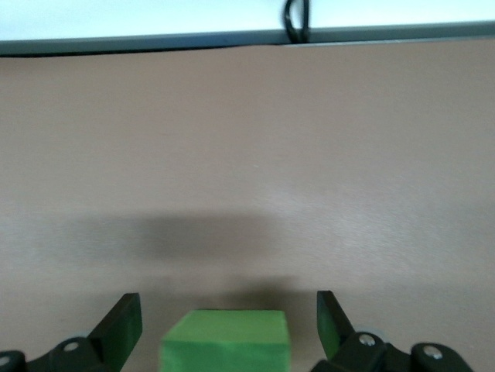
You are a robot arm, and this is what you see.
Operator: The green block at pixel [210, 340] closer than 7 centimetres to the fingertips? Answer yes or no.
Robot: yes
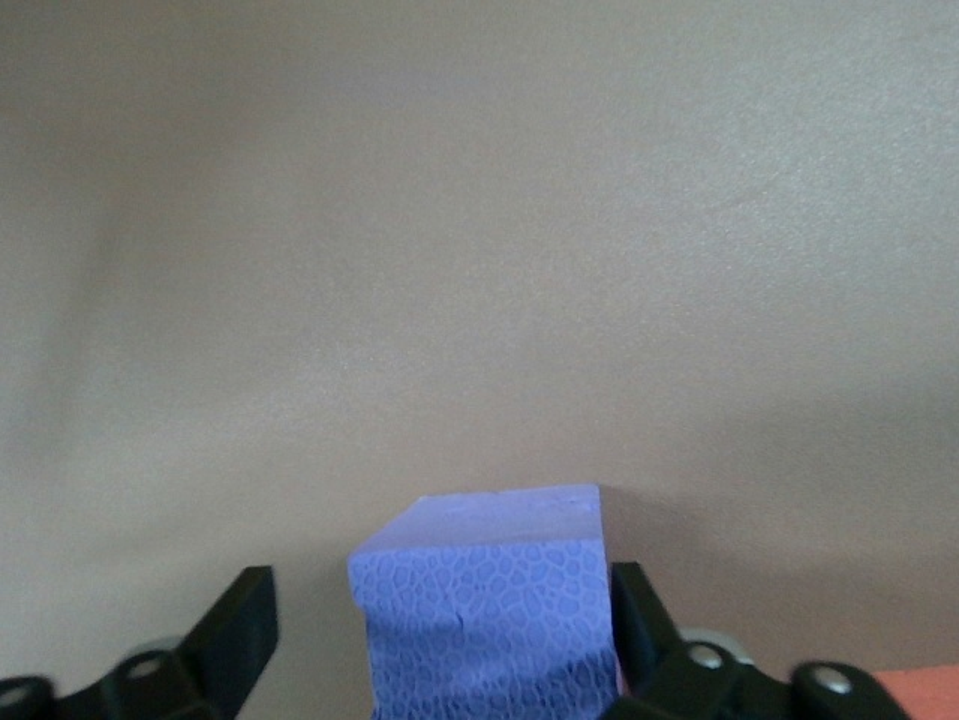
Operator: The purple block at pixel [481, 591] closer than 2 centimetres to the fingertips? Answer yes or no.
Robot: no
